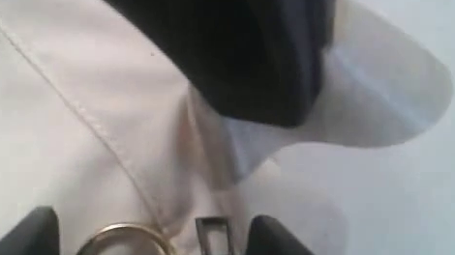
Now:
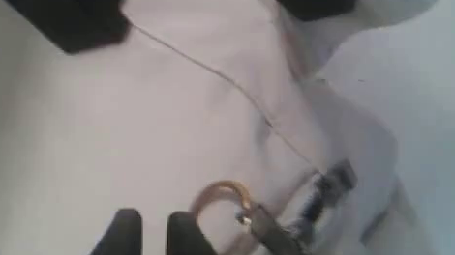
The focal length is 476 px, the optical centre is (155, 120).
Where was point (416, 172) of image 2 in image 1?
[345, 231]
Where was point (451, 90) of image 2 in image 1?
[399, 145]
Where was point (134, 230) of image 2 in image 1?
on the gripper
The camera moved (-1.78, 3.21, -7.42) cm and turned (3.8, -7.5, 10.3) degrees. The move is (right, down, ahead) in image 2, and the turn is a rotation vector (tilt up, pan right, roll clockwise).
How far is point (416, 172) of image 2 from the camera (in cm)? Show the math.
In image 1: (345, 231)
Lens distortion: small
With the camera's turn undone = (345, 231) rotated by (-3.8, 7.5, -10.3) degrees = (447, 228)
Parallax in y = 228 − 172 = 56 px
Pixels from centre = 228 − 120 = 108 px
Depth = (focal length × move down − pixels from centre × move ahead) / parallax = (476 × 3.21 − 108 × (-7.42)) / 56 = (1527.96 − (-801.36)) / 56 = 2329.32 / 56 = 41.6 cm
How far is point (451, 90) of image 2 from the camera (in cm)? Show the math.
In image 1: (399, 145)
Lens distortion: small
With the camera's turn undone = (399, 145) rotated by (-3.8, 7.5, -10.3) degrees = (488, 126)
Parallax in x = 488 − 451 = 37 px
Pixels from centre = 488 − 155 = 333 px
Depth = (focal length × move right − pixels from centre × move ahead) / parallax = (476 × (-1.78) − 333 × (-7.42)) / 37 = (-847.28 − (-2470.86)) / 37 = 1623.58 / 37 = 43.9 cm
